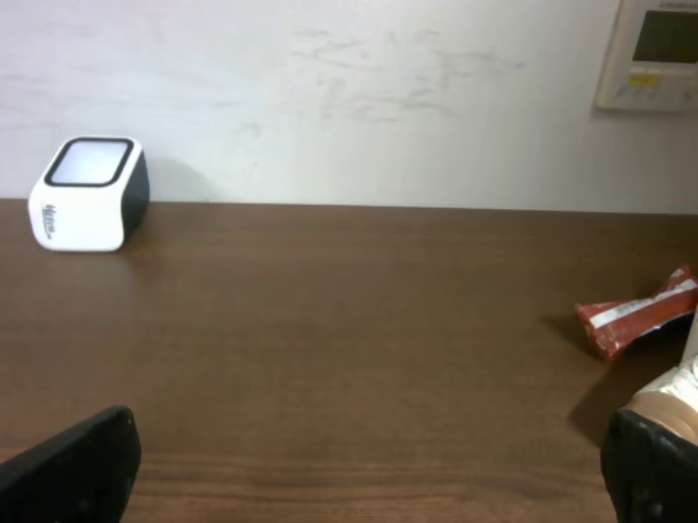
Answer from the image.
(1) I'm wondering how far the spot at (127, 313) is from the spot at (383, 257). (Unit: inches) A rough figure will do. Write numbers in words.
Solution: ten inches
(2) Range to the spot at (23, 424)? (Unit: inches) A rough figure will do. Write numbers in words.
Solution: twelve inches
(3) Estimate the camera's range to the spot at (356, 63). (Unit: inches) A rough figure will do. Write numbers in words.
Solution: twenty-one inches
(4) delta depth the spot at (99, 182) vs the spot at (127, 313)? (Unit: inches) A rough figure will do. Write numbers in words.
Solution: three inches
